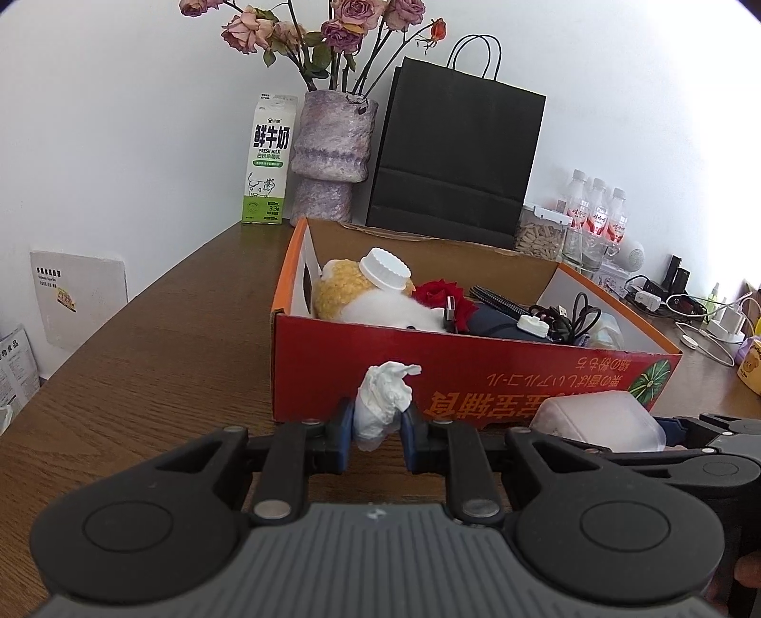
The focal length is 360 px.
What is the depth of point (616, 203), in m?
0.631
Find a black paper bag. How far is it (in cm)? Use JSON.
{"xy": [457, 152], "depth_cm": 52.8}
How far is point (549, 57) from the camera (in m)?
0.519
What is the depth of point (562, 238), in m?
0.589
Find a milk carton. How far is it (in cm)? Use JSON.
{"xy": [269, 164], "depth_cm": 54.1}
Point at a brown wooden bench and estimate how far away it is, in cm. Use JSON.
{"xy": [143, 342], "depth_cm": 23.3}
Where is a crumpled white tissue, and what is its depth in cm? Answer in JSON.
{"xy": [384, 400], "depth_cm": 12.8}
